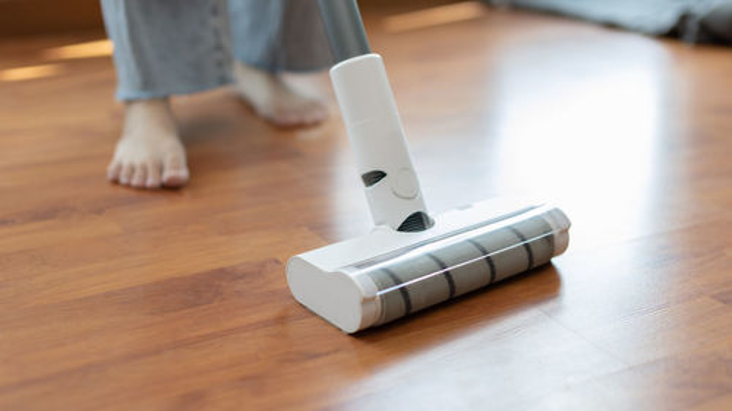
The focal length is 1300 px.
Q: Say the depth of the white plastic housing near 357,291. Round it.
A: 41 inches.
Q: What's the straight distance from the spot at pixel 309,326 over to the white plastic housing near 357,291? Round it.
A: 3 inches.
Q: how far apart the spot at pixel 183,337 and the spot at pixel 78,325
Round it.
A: 4 inches.
